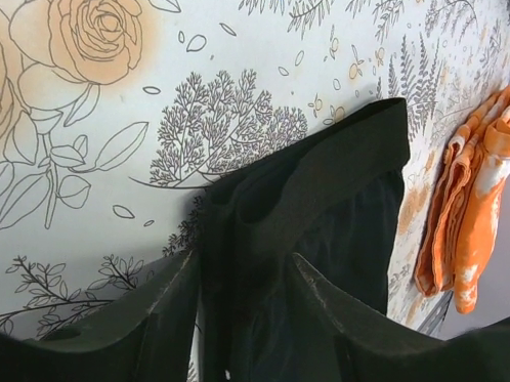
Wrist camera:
**Question:** Say whether the orange cloth at x=482, y=151 is less than 78 centimetres from the pincer tips.
**Answer:** Yep

**Question:** Say whether the black cloth at x=321, y=200 is less than 11 centimetres from the pincer tips.
**Answer:** Yep

